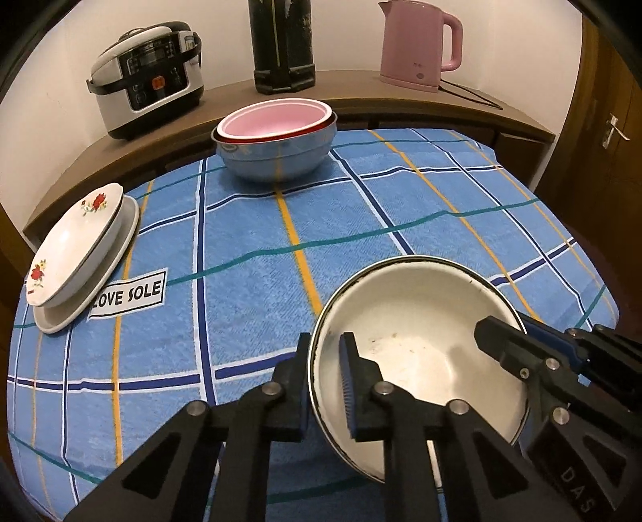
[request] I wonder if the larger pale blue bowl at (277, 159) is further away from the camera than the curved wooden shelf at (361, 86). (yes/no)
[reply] no
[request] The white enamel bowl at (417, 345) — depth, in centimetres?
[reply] 13 cm
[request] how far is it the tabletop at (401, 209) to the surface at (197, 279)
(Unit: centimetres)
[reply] 18 cm
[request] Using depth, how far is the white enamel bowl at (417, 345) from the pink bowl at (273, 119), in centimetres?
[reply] 28 cm
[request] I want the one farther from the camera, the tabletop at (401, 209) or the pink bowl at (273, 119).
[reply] the pink bowl
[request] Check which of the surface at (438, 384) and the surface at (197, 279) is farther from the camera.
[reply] the surface at (197, 279)
